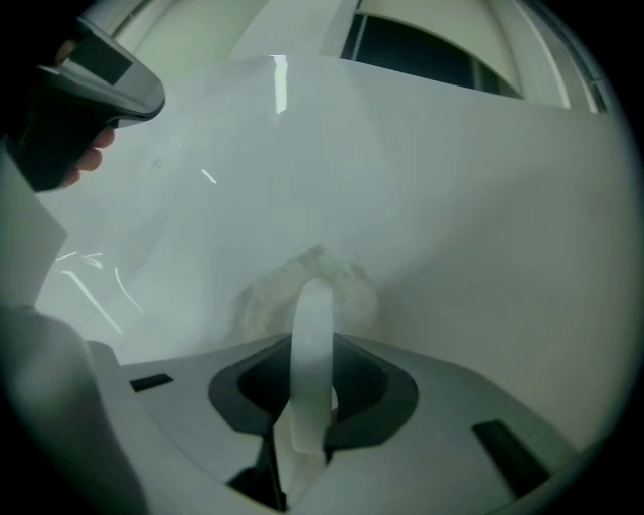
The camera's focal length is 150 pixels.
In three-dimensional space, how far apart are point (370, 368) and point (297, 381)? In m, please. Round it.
It's about 0.05 m.
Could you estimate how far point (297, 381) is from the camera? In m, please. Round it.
0.08 m.
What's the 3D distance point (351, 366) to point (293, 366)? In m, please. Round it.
Close to 0.04 m.
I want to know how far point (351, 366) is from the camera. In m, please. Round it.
It's roughly 0.08 m from the lens.
